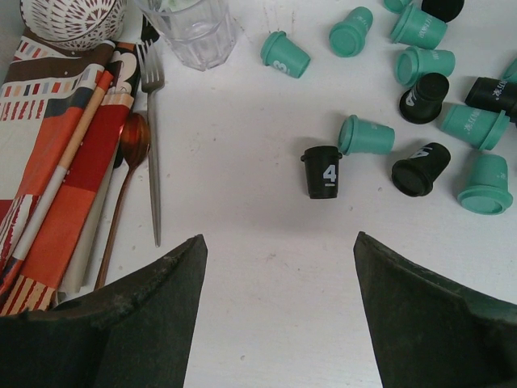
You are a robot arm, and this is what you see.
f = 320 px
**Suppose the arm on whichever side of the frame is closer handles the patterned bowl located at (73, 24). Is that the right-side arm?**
no

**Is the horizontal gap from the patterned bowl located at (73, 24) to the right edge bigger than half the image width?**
yes

